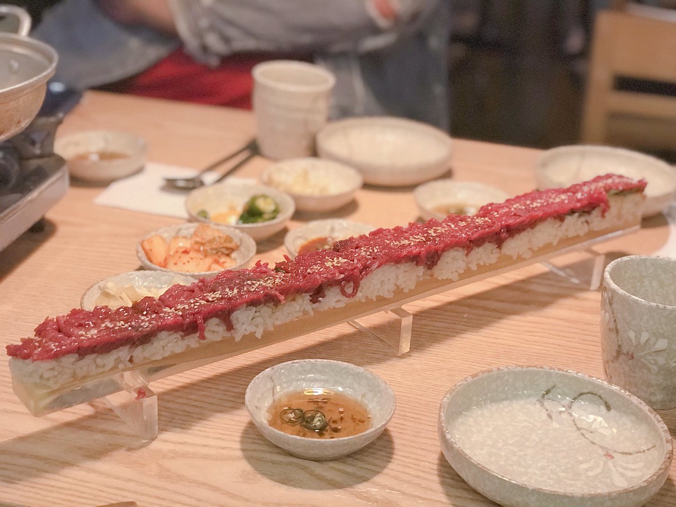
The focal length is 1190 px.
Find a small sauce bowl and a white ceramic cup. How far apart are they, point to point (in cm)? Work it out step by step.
Small sauce bowl: pixel (324, 381), depth ~ 77.4 cm
White ceramic cup: pixel (290, 106), depth ~ 115.2 cm
Offset in the image plane ~ 22.7 cm
Depth offset = 115.2 - 77.4 = 37.8 cm
Total distance = sqrt(offset in the image plane**2 + depth offset**2) = sqrt(22.7**2 + 37.8**2) = 44.1 cm
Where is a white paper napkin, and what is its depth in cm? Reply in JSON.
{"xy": [152, 190], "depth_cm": 108.1}
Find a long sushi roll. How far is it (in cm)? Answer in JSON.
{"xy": [319, 284], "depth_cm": 78.8}
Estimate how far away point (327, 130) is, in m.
1.19
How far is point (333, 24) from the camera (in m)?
1.51
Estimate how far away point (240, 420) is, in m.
0.77
